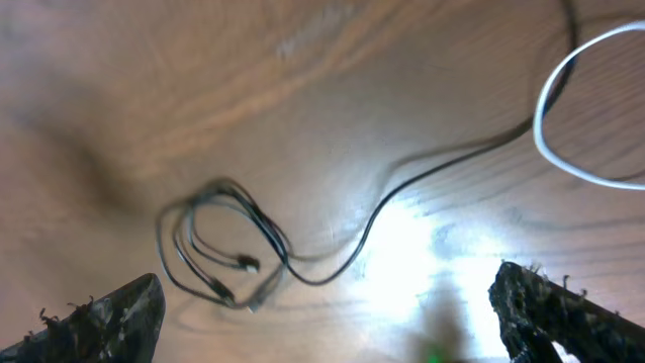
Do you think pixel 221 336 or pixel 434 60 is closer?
pixel 434 60

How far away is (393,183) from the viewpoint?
1.080 feet

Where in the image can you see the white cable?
(538, 125)

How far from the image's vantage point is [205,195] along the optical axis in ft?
1.34

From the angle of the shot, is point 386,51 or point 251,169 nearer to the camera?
point 386,51

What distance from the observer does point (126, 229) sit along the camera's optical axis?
1.570ft

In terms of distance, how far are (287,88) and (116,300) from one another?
0.937 ft

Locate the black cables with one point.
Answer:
(217, 251)

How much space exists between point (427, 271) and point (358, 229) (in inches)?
3.35

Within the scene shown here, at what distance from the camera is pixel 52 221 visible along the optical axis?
53.1 cm

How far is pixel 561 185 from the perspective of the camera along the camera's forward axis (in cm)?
28.3

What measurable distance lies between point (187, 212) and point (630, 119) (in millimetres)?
460

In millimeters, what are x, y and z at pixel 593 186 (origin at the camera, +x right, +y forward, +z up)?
(228, 275, -4)

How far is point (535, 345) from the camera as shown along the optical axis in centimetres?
8.3

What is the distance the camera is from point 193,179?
16.06 inches

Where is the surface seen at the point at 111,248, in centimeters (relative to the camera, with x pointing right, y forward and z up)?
(-32.8, 50.4, -10.4)

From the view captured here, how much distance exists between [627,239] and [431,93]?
20.8 centimetres

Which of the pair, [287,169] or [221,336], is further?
[221,336]

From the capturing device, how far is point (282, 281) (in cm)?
41.7
